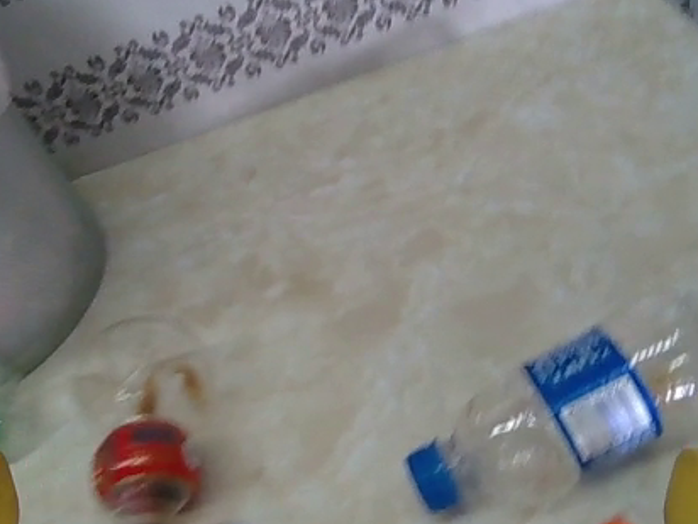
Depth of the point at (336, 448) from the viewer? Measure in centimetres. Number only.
37.4

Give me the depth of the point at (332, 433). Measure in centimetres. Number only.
38.1

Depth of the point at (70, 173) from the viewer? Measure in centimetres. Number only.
61.9

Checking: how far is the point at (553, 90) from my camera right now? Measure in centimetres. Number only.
50.7

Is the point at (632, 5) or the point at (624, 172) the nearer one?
point at (624, 172)

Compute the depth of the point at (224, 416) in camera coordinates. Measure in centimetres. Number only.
40.9

